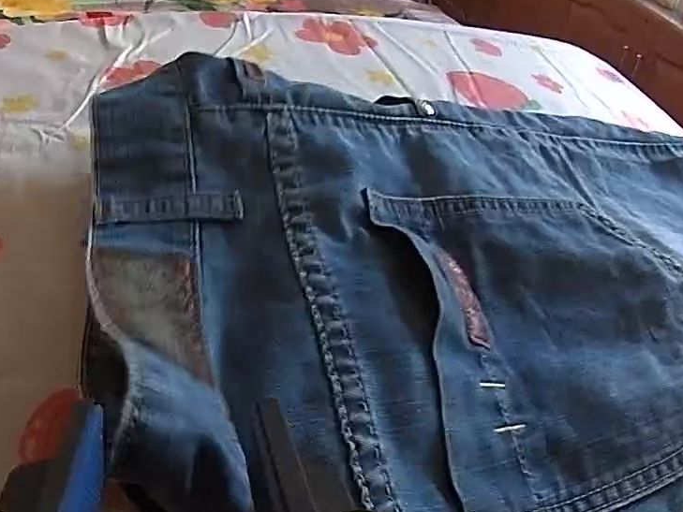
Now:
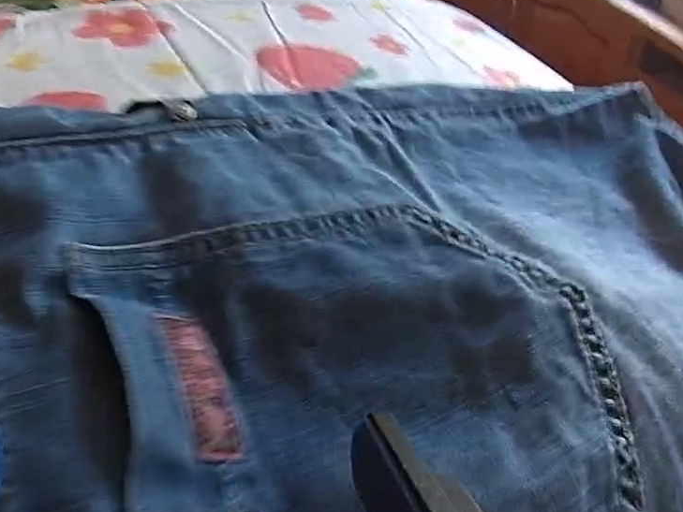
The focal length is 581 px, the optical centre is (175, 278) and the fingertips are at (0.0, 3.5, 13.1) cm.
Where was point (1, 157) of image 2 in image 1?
[305, 117]
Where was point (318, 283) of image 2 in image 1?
[530, 243]
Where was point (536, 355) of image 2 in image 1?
[668, 312]
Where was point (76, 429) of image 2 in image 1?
[392, 308]
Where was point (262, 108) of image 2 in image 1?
[475, 117]
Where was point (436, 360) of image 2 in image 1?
[606, 306]
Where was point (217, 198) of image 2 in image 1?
[459, 176]
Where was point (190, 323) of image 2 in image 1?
[449, 256]
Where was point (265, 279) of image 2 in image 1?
[496, 235]
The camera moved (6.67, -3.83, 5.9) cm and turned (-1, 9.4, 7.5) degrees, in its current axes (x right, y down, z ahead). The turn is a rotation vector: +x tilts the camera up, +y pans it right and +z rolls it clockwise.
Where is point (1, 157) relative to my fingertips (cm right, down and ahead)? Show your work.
In image 1: (305, 117)
Lens distortion: too large to triangulate
Depth by eye ≈ 19.2 cm
Right of the camera ≈ -6.0 cm
Down from the camera ≈ -4.2 cm
Offset = (right, down, depth) - fingertips = (-6.0, -4.2, 19.2) - (0.0, 3.5, 13.1) = (-6.0, -7.7, 6.1) cm
Is that point where the fingertips would close? no
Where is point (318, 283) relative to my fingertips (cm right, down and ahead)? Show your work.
In image 1: (530, 243)
Lens distortion: too large to triangulate
Depth by eye ≈ 17.7 cm
Right of the camera = (x - centre x) × depth / focal length = (318 - 175) × 17.7 / 581 = 4.4 cm
Down from the camera = (y - centre y) × depth / focal length = (283 - 278) × 17.7 / 581 = 0.2 cm
Offset = (right, down, depth) - fingertips = (4.4, 0.2, 17.7) - (0.0, 3.5, 13.1) = (4.4, -3.3, 4.6) cm
Is that point where the fingertips would close? no
